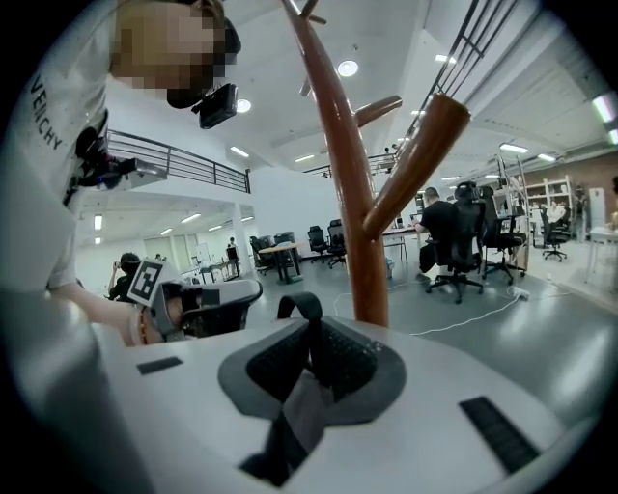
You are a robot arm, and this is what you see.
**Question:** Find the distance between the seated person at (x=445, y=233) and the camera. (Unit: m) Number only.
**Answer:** 1.20

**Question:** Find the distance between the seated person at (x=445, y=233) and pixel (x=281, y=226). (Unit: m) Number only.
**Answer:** 4.54

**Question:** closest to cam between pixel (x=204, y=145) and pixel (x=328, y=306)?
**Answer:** pixel (x=328, y=306)

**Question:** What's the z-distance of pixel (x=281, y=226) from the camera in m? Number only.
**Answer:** 4.99

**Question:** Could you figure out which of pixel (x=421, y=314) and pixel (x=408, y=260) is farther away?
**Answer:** pixel (x=408, y=260)

